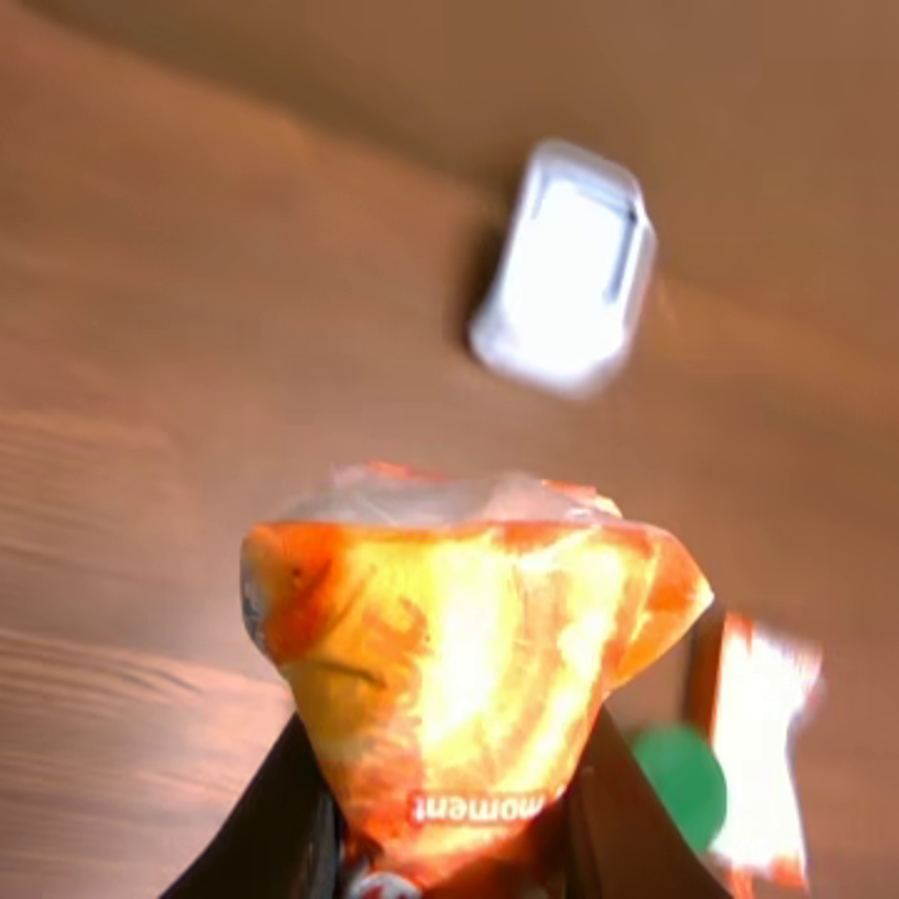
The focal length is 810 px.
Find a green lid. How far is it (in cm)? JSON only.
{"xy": [673, 752], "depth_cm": 42.9}
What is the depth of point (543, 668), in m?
0.067
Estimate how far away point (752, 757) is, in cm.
50.2
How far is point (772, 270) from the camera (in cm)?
66.4
